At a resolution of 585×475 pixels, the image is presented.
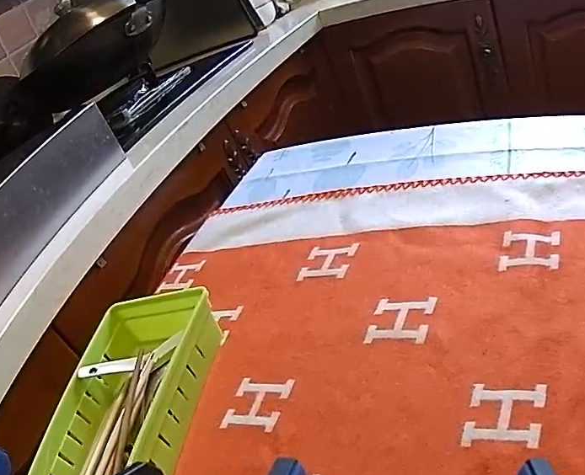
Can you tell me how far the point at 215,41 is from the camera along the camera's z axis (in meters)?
1.063

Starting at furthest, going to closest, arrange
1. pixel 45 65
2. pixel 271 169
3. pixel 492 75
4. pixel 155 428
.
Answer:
pixel 492 75 > pixel 45 65 > pixel 271 169 > pixel 155 428

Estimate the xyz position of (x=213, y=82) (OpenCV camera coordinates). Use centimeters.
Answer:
(-13.3, -25.0, 80.0)

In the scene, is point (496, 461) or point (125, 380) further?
point (125, 380)

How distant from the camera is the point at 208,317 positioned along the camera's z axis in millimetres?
414

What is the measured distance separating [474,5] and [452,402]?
0.849m

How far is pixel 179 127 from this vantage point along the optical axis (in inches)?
26.14

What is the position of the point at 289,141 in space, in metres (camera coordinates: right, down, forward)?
(-0.010, -0.175, 0.931)

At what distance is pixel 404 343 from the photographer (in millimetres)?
344

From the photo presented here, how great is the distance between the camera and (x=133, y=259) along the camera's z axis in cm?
60.7

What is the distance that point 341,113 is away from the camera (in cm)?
111.9

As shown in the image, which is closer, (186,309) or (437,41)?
(186,309)

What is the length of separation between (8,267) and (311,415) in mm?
370

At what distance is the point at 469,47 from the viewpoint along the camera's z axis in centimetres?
94.1

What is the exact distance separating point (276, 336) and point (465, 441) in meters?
0.182

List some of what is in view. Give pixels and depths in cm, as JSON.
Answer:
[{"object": "lime green utensil tray", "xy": [157, 317], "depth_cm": 45.2}]

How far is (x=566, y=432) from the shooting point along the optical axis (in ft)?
0.790

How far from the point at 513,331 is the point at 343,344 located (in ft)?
0.404
